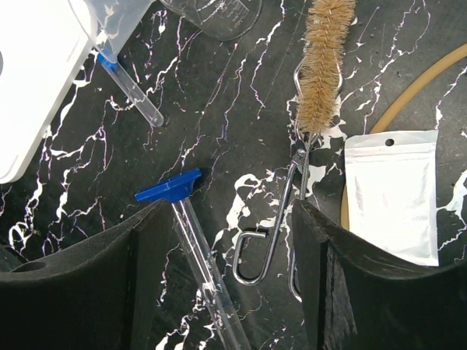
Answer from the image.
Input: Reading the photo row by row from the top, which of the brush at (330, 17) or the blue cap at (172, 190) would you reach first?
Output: the brush
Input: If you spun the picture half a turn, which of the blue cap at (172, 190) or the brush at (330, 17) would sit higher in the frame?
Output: the blue cap
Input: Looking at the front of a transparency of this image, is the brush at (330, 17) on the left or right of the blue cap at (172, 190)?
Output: right
